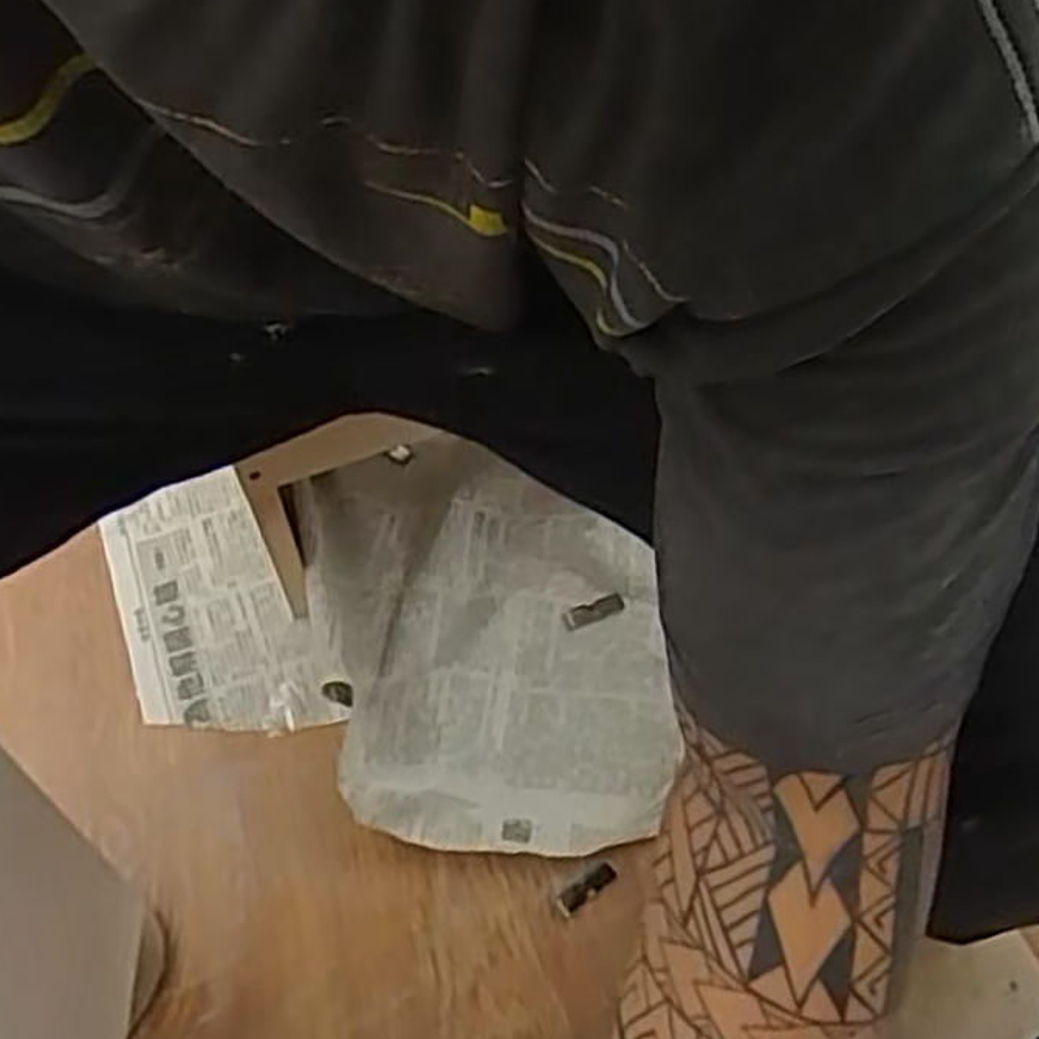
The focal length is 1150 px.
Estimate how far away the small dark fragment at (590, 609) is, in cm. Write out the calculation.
Edges: (564, 622), (624, 600)
Actual span ≈ 4.8 cm
Span in pixels = √((624 − 564)² + (622 − 600)²) = 64 px
Distance = focal length × actual span / span in pixels = 1150 × 4.8 / 64 = 86.2 cm
